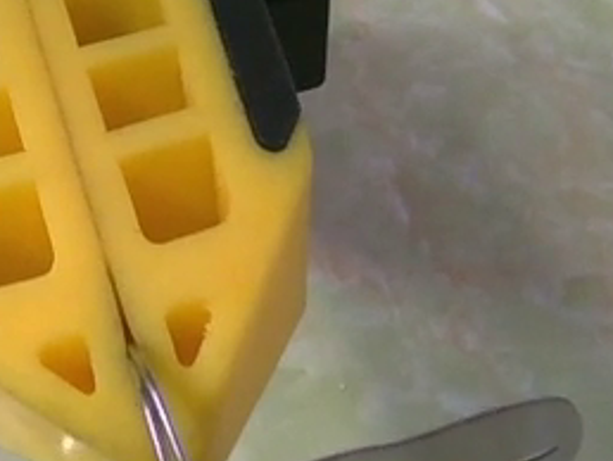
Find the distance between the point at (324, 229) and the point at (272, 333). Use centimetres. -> They're about 25.9 centimetres apart.
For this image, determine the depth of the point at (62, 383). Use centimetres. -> Its depth is about 9.1 centimetres.
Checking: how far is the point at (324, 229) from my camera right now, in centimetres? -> Estimated at 36.2 centimetres.
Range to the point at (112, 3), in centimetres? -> Roughly 10.8 centimetres from the viewpoint.
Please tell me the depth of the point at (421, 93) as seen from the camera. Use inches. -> Maybe 15.8 inches.
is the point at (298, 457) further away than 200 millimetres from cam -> Yes
